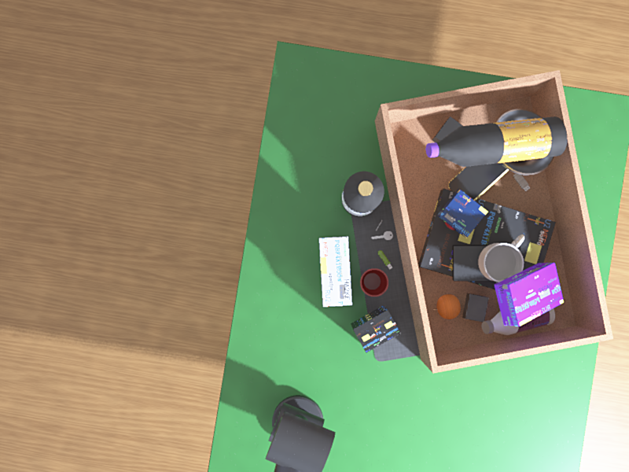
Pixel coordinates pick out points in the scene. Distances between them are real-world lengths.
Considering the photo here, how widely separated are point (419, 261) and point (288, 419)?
647 mm

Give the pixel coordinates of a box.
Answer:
[462, 213]

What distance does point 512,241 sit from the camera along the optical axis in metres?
1.940

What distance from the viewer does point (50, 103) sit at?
2706mm

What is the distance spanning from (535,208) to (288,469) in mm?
926

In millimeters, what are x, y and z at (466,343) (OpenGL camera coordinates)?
(373, -263, -1990)

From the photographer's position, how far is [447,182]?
200.0 centimetres

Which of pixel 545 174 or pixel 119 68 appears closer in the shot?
pixel 545 174

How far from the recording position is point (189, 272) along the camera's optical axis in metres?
2.686

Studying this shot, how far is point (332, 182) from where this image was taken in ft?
6.584

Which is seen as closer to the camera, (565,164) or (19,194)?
(565,164)

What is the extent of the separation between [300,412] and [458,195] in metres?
0.618

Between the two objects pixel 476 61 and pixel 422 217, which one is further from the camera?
pixel 476 61

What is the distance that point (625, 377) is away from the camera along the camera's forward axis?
2.658 metres

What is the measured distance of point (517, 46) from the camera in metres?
2.690

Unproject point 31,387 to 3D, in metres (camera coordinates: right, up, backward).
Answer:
(-0.937, -0.500, -2.683)

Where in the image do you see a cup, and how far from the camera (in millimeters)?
[374,282], 1993 millimeters

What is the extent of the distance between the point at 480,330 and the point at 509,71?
1070 mm

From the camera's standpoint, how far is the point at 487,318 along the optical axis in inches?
78.36
